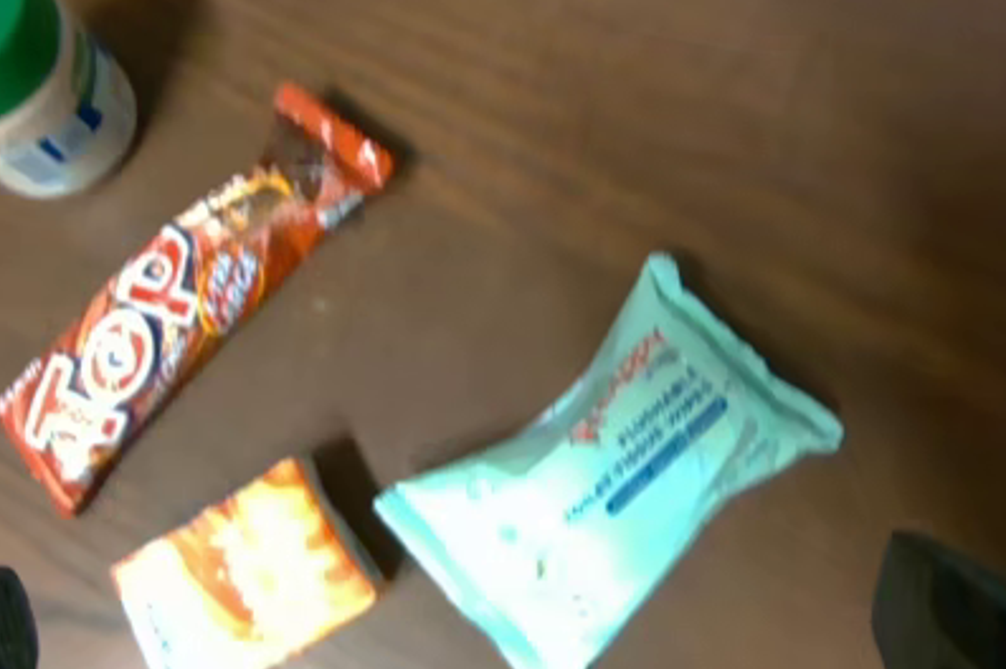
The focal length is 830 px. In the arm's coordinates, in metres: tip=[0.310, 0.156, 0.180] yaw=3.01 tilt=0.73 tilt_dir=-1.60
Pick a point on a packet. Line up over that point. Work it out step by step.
Packet: pixel (556, 520)
Where the gripper would land: (493, 597)
Offset right in the image: about 0.019 m
Offset up in the image: about 0.022 m
Image right, in the arm's axes = (cos(yaw), sin(yaw)) = (cos(3.01), sin(3.01)) = (-0.991, 0.131)
Image up, in the arm's axes = (-sin(yaw), cos(yaw)) = (-0.131, -0.991)
Move = offset right * image right + offset up * image up = 0.019 * (-0.991, 0.131) + 0.022 * (-0.131, -0.991) = (-0.022, -0.019) m
New position = tip + move = (0.310, 0.156) + (-0.022, -0.019) = (0.288, 0.137) m
Length of the move = sqrt((-0.022)^2 + (-0.019)^2) = 0.029 m
Already lined up (within 0.02 m)? 0.029 >= 0.02, so no
